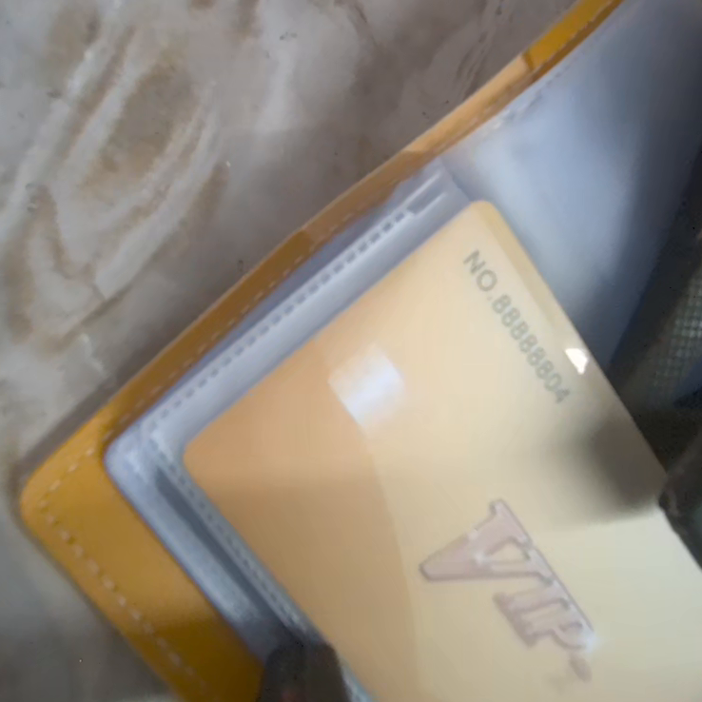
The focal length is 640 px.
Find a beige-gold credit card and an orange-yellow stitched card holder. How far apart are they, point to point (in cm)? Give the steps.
Beige-gold credit card: pixel (435, 475), depth: about 9.0 cm
Orange-yellow stitched card holder: pixel (79, 515), depth: about 8.6 cm
Difference in the image plane: about 4.8 cm
Depth difference = 9.0 - 8.6 = 0.4 cm
Total distance = sqrt(difference in the image plane^2 + depth difference^2) = sqrt(4.8^2 + 0.4^2) = 4.8 cm
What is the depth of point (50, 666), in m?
0.09
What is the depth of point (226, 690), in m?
0.09
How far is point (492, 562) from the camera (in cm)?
9.2
